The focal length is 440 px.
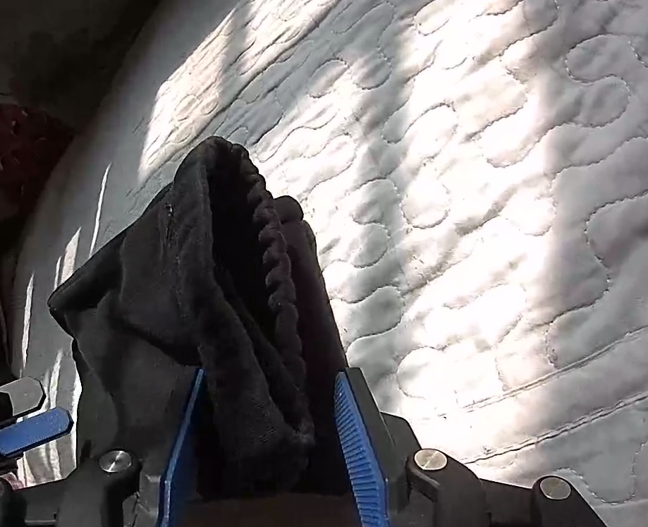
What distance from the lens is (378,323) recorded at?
14.6cm

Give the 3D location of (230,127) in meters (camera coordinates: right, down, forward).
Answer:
(-0.049, -0.073, 0.219)

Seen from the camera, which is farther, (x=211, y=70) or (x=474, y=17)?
(x=211, y=70)

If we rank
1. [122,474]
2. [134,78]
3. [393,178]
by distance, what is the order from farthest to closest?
1. [134,78]
2. [393,178]
3. [122,474]

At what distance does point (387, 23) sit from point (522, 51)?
0.062 m

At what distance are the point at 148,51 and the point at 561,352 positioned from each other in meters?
0.410

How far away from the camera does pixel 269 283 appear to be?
4.89 inches

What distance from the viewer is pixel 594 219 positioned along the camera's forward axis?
99 millimetres

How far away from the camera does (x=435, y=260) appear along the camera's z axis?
0.133 meters

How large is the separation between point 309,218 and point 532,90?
98mm

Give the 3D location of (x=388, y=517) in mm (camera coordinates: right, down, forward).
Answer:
(13, 45, 67)

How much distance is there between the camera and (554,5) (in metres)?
0.108

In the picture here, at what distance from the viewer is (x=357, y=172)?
0.159 m

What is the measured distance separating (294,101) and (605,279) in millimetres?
148

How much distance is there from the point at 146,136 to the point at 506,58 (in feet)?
0.832

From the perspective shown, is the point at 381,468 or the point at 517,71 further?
the point at 517,71

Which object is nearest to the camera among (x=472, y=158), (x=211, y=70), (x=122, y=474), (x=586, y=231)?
(x=122, y=474)

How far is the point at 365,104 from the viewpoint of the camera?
16.0 centimetres

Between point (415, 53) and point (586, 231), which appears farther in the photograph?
point (415, 53)

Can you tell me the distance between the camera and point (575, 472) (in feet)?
0.297

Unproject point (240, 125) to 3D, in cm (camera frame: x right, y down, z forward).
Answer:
(-4.2, -7.1, 21.2)

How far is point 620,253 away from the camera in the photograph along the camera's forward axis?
0.305 feet

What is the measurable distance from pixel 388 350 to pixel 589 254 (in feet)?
0.237
